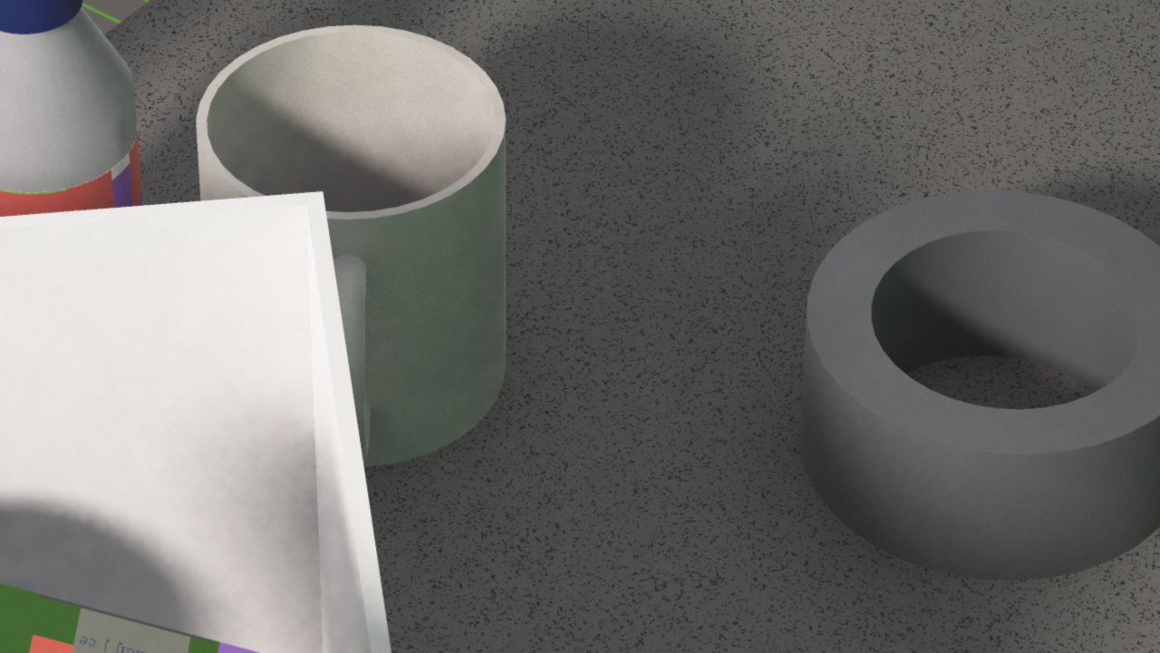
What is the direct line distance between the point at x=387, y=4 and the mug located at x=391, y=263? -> roughly 23 cm
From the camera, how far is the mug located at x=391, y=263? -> That's 124 cm.
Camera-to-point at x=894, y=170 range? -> The camera is 139 cm from the point at x=894, y=170.
